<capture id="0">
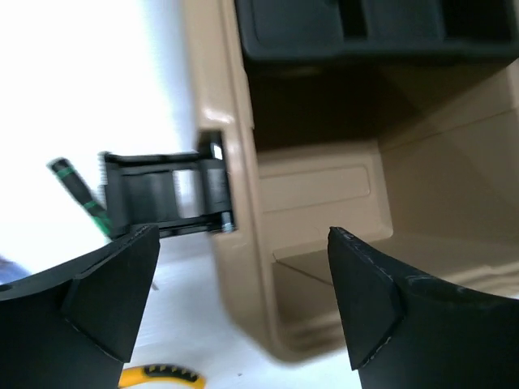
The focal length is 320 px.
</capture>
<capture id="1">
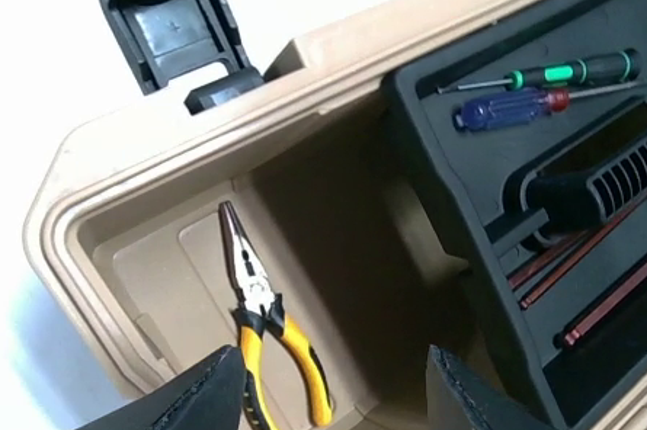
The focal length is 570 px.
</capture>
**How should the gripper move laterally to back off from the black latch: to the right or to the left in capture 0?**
Right.

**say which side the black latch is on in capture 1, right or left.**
Left.

